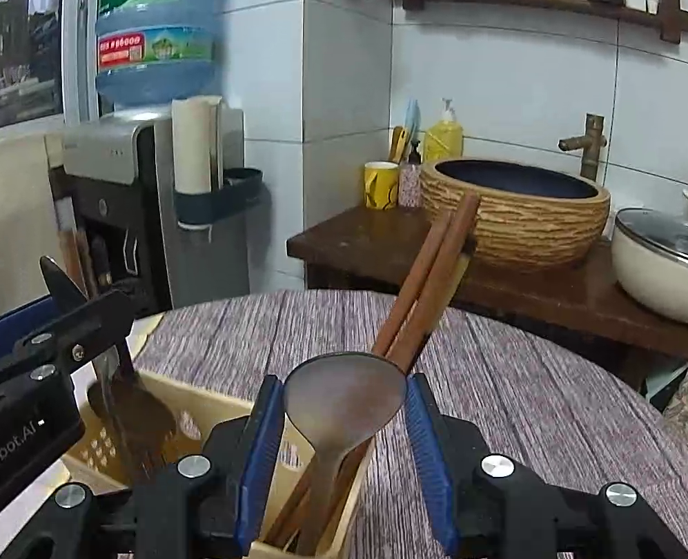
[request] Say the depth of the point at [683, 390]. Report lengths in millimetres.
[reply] 516 millimetres
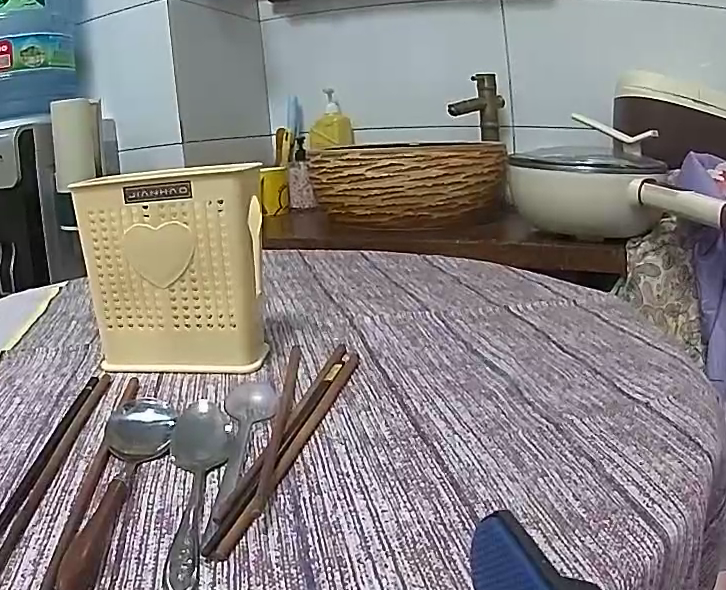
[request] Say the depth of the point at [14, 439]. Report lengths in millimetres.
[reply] 348 millimetres
